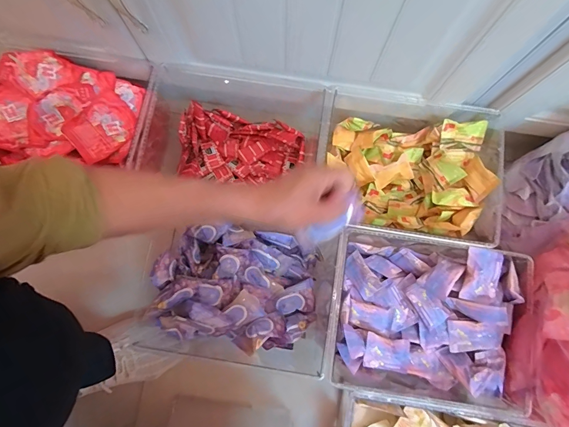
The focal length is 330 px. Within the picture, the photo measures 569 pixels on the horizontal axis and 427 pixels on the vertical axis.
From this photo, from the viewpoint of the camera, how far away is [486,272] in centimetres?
43.3

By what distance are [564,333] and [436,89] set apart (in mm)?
338

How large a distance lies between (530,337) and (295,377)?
1.127 ft

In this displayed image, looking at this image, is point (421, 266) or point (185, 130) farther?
point (185, 130)

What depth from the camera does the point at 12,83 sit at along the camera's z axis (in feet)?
1.61

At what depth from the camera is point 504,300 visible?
0.45 metres

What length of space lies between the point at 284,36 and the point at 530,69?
0.32 metres

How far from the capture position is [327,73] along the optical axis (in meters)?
0.45

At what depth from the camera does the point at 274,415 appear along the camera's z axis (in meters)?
0.54

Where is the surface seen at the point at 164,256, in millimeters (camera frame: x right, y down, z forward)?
(-154, 55, 425)

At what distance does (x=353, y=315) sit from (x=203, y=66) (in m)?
0.43

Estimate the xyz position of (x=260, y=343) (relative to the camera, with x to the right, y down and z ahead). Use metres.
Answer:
(-0.033, 0.180, 0.462)

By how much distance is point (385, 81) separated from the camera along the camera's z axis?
0.46 m

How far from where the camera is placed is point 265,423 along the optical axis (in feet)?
1.75

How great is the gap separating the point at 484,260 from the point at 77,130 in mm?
616

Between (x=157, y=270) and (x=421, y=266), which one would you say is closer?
(x=157, y=270)

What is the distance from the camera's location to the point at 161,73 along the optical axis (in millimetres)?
513

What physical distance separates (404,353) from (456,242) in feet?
0.55

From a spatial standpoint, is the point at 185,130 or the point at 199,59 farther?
the point at 185,130

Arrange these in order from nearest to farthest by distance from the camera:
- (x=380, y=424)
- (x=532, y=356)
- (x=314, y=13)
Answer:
(x=314, y=13) < (x=532, y=356) < (x=380, y=424)

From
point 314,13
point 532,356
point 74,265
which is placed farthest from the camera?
point 74,265

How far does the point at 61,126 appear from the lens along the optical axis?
1.669 feet

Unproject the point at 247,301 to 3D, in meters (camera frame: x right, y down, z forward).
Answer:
(-0.053, 0.126, 0.474)
